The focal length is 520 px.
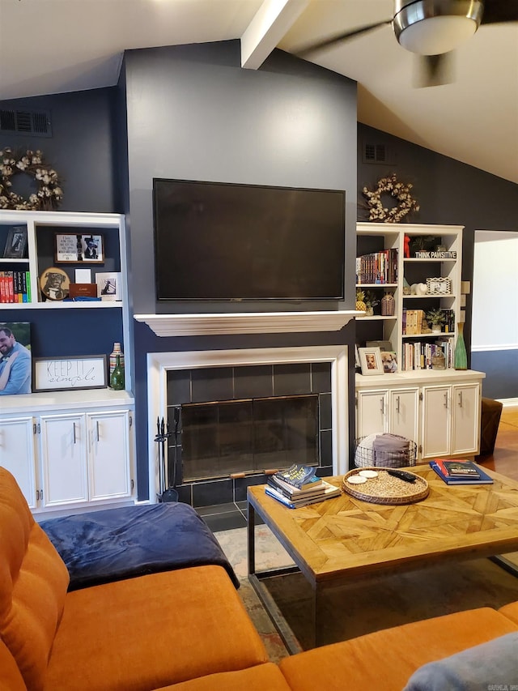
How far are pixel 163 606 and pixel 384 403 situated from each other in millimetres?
2803

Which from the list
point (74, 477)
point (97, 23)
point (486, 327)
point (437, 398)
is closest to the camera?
point (97, 23)

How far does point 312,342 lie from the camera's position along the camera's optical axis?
3824 mm

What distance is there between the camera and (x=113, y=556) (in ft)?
6.79

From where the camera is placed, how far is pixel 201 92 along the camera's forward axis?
3463mm

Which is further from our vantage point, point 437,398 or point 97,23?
point 437,398

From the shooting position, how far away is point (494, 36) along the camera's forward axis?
3000mm

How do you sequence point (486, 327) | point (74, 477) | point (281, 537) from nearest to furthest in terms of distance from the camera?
point (281, 537) → point (74, 477) → point (486, 327)

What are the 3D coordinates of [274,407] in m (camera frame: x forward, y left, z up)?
(3.87, -0.12, -0.46)

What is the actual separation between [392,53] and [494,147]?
1.49 metres

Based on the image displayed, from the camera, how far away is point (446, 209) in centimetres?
486

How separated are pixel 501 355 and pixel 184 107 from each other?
507 cm

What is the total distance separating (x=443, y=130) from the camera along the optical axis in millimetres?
4250

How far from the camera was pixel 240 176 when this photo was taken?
358 cm

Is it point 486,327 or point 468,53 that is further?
point 486,327

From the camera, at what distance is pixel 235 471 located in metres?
3.79

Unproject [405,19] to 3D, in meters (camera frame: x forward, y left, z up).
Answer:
(1.69, -0.48, 1.07)

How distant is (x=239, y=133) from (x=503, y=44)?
169 cm

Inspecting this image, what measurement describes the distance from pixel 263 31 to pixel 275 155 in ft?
2.70

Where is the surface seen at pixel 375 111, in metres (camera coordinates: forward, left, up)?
(4.20, -0.95, 1.90)

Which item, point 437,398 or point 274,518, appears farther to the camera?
point 437,398

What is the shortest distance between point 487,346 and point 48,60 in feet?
18.6

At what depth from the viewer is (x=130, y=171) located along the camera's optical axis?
335cm
